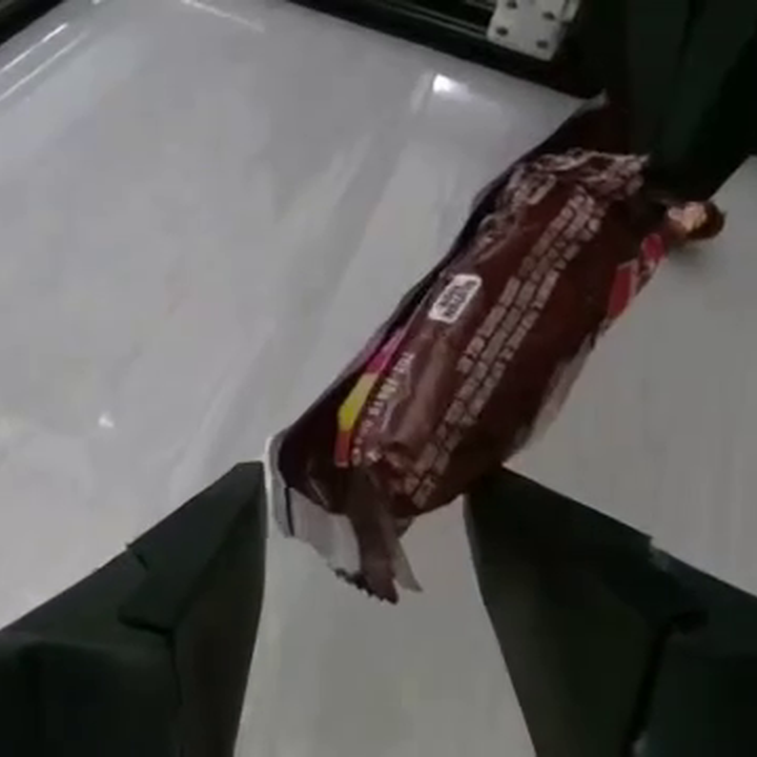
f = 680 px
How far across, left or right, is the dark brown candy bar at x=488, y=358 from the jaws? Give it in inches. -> Roughly 0.6 inches to the right for the dark brown candy bar at x=488, y=358.
